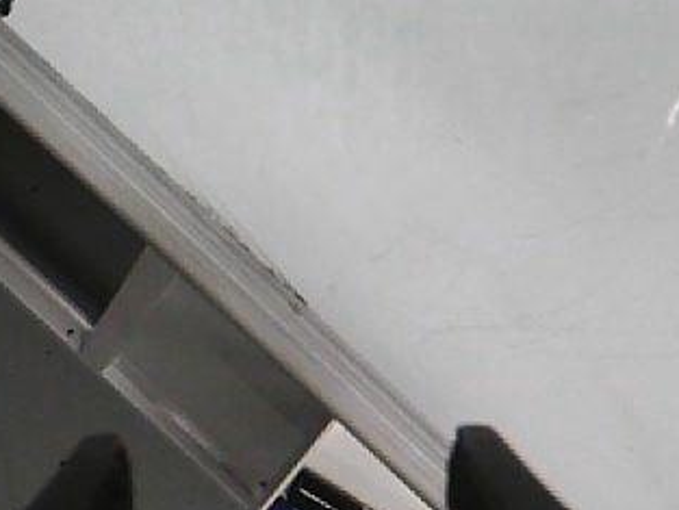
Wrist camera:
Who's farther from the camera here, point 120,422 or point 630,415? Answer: point 120,422
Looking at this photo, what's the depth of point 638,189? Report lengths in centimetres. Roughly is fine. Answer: 27
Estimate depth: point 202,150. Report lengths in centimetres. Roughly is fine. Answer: 30
